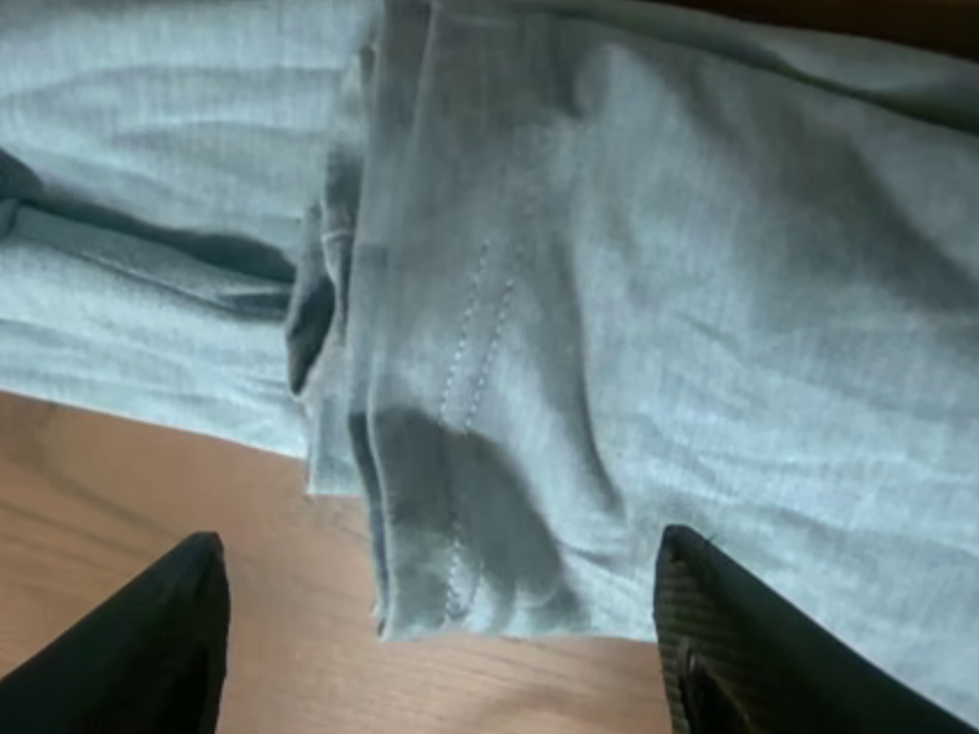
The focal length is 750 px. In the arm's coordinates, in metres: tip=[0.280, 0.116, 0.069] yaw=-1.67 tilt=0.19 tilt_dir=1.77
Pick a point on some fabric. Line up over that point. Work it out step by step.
Fabric: at (656, 264)
Going straight down, the gripper lands at: (491, 361)
Offset right in the image ≈ 0.028 m
Offset up in the image ≈ 0.021 m
Image right, in the arm's axes = (cos(yaw), sin(yaw)) = (cos(-1.67), sin(-1.67)) = (-0.099, -0.995)
Image up, in the arm's axes = (-sin(yaw), cos(yaw)) = (0.995, -0.099)
Move = offset right × image right + offset up × image up = 0.028 × (-0.099, -0.995) + 0.021 × (0.995, -0.099) = (0.018, -0.030) m
New position = tip + move = (0.280, 0.116) + (0.018, -0.030) = (0.298, 0.086) m
Length of the move = √(0.018² + (-0.030)²) = 0.035 m
Already lined up (within 0.02 m)? 0.035 ≥ 0.02, so no
